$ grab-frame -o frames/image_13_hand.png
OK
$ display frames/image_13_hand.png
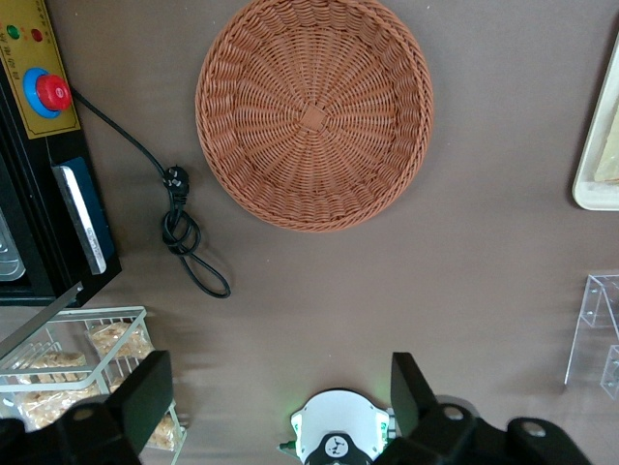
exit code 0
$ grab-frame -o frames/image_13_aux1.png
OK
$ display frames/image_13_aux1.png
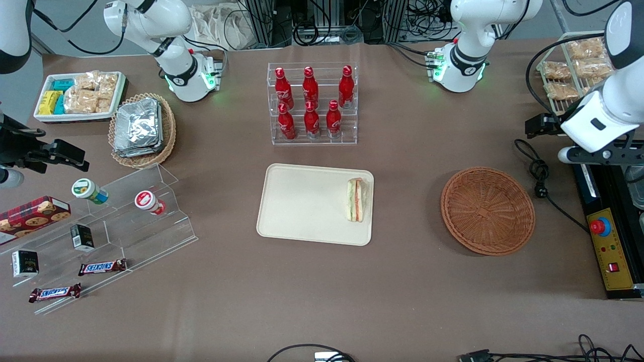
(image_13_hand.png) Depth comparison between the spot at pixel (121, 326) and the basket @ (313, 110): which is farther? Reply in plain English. the spot at pixel (121, 326)
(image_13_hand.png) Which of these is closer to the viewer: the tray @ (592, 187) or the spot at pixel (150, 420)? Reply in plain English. That would be the spot at pixel (150, 420).
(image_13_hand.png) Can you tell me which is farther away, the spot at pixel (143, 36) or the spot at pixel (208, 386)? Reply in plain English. The spot at pixel (208, 386), it's more distant.
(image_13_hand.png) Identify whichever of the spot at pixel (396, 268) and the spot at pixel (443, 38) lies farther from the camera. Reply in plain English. I'd go with the spot at pixel (396, 268).
